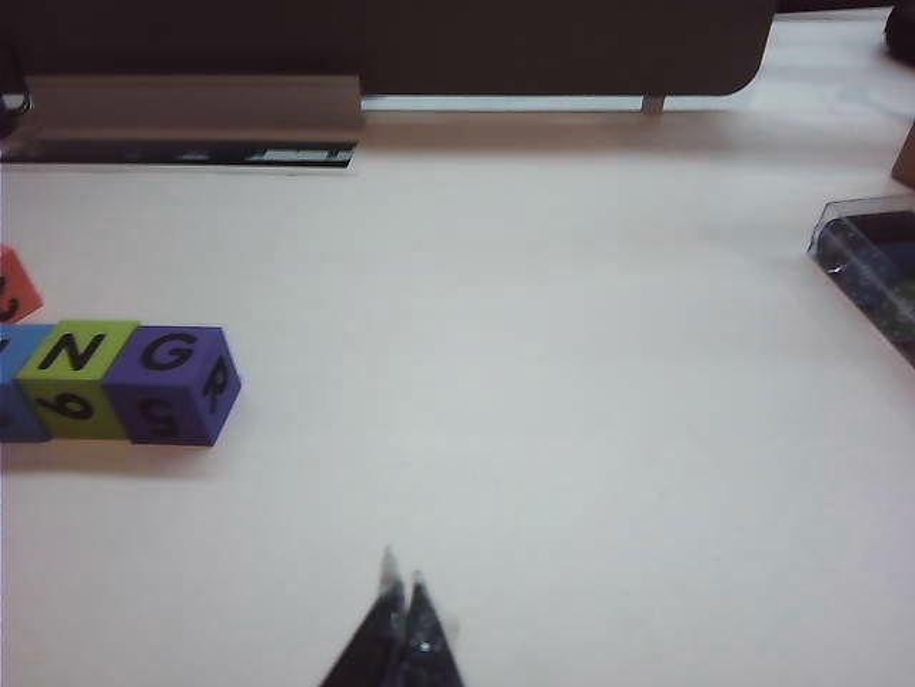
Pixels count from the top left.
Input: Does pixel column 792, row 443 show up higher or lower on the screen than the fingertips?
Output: Higher.
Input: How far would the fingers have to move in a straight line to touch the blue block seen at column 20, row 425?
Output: 14.9 inches.
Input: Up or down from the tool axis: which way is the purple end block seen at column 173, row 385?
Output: Down.
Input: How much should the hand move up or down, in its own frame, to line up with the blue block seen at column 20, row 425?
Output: Down: 6.2 inches.
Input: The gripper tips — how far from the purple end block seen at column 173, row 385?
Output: 11.7 inches.
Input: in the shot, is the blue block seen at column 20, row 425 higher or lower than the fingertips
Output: Higher.
